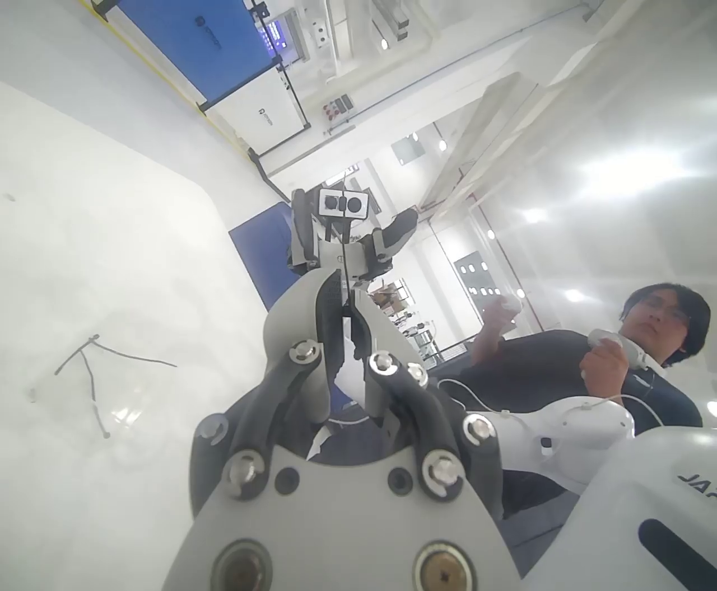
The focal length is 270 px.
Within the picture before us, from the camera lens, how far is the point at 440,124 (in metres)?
5.35

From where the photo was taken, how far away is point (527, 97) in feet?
13.03

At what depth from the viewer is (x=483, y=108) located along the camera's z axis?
4505 mm

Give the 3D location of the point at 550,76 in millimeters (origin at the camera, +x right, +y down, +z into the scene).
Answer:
(2782, -3028, 3395)

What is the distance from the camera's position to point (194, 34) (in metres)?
2.46

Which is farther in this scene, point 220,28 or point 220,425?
point 220,28

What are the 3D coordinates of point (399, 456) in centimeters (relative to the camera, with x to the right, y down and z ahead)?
(1.3, 3.9, 6.4)

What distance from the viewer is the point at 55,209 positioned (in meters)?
0.29

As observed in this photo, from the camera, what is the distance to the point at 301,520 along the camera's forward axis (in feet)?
0.17

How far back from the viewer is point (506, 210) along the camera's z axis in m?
5.23

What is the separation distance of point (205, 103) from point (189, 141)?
115.5 centimetres

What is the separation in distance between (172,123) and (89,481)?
3154 mm

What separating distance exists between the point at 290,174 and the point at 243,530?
549.5 cm

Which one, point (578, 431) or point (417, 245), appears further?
point (417, 245)

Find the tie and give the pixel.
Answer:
[344, 263]

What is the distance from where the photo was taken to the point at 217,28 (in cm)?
251.2

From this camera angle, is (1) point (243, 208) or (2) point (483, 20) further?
(2) point (483, 20)

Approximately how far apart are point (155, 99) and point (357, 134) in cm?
310.5
